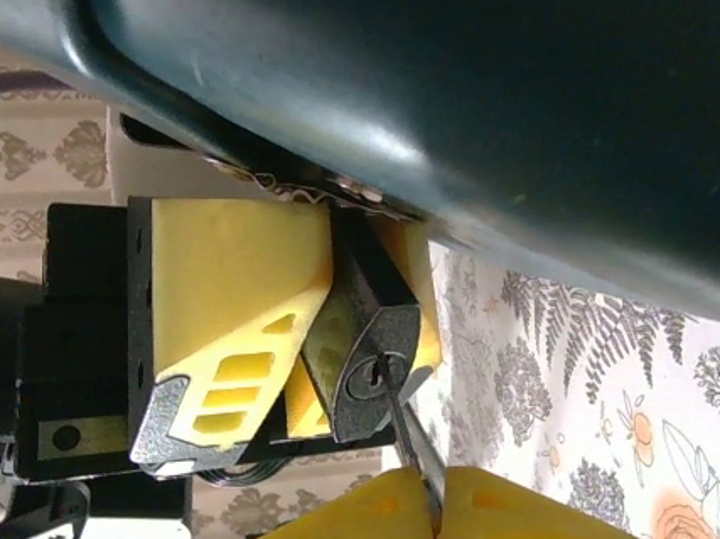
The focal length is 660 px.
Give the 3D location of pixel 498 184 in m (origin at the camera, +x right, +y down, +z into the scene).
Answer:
(0.009, -0.006, 0.043)

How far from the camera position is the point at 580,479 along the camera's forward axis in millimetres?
263

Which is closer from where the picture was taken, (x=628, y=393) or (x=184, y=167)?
(x=184, y=167)

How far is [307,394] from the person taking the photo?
5.68 inches

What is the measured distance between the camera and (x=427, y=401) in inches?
21.16

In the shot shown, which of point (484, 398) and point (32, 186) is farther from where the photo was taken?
point (32, 186)

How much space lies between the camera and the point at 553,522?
72mm

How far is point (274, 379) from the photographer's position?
13.1 cm

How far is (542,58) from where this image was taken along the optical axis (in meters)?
0.038

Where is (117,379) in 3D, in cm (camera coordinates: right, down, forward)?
(-5.9, 2.7, 16.8)

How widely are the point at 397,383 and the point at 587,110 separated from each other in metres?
0.081

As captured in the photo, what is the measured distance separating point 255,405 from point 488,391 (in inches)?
10.25

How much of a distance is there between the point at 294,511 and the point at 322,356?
73.6cm

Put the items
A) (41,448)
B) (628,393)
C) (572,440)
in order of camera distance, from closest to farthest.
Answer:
(41,448)
(628,393)
(572,440)

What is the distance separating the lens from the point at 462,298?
415 millimetres

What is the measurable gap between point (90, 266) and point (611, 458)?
7.31 inches

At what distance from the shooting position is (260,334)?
0.381 feet

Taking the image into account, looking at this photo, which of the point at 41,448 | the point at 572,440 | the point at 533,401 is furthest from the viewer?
the point at 533,401

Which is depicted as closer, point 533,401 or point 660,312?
point 660,312

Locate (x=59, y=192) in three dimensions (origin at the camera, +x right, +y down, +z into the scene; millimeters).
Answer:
(-306, -79, 703)

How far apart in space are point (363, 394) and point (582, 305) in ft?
0.531

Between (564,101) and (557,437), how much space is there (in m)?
0.269

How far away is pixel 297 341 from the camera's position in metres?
0.121
